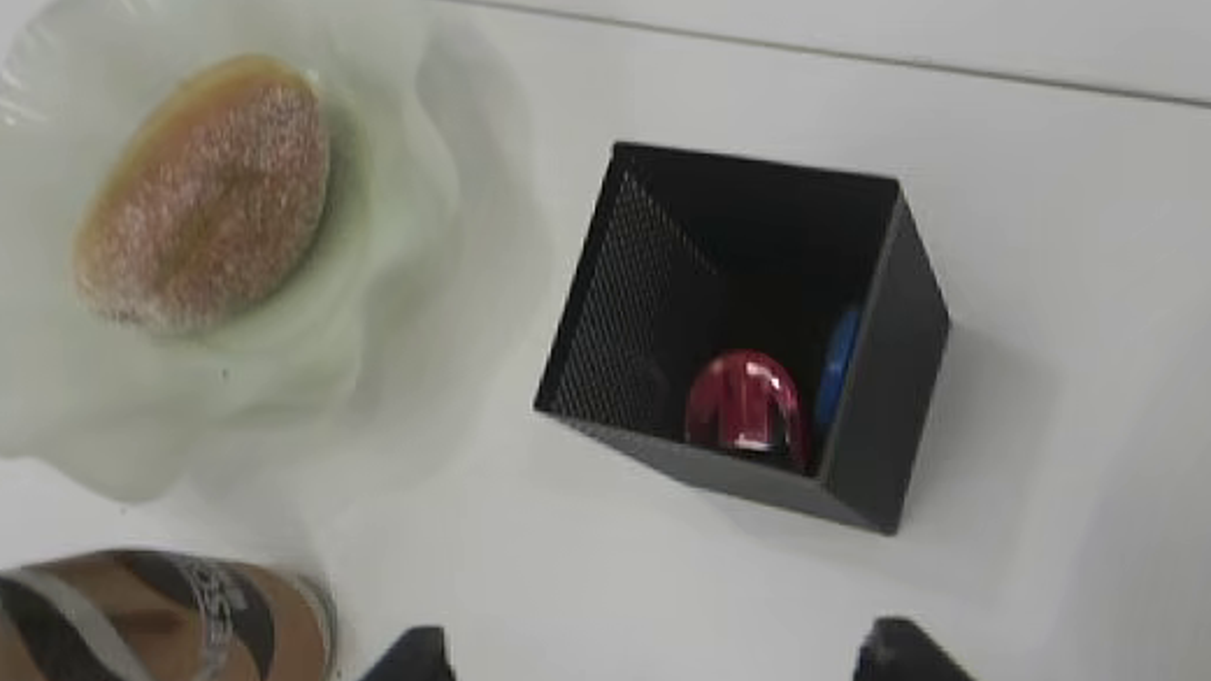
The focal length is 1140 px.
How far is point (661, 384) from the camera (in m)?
0.331
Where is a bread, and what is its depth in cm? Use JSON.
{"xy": [201, 221], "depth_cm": 39.1}
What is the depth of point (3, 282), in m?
0.438
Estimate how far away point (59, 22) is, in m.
0.435
